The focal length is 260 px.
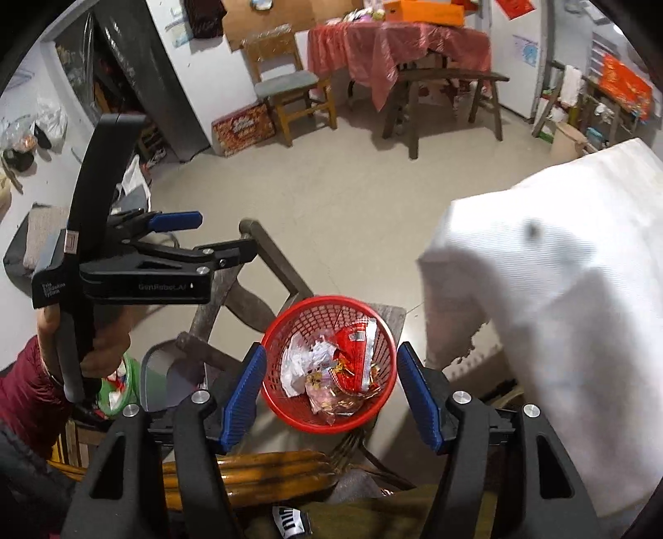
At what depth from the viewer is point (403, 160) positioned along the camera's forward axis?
49.59 inches

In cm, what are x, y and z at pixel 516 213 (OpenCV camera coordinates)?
(9.7, -3.6, 10.7)

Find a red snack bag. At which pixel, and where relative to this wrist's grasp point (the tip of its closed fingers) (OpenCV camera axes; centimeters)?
[356,353], offset (3.2, 6.5, 23.0)

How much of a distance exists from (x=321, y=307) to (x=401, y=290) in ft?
1.722

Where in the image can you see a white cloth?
(560, 290)

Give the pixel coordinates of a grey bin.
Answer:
[166,386]

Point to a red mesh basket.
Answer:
(274, 398)

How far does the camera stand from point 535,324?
9.6cm

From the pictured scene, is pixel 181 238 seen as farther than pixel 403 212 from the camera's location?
Yes

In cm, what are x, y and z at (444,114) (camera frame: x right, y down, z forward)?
(85.3, -130.2, 153.7)

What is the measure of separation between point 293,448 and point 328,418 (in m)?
0.436

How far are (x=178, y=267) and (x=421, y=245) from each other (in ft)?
3.123

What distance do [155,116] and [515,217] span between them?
2.383 m

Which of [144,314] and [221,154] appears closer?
[144,314]

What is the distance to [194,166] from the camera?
1700 mm

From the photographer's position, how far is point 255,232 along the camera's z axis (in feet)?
1.341

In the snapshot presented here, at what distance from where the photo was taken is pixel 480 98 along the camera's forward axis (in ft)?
4.137

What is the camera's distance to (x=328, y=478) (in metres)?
0.178

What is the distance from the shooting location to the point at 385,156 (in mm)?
1302

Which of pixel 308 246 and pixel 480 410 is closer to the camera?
pixel 480 410

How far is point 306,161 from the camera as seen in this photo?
4.536ft
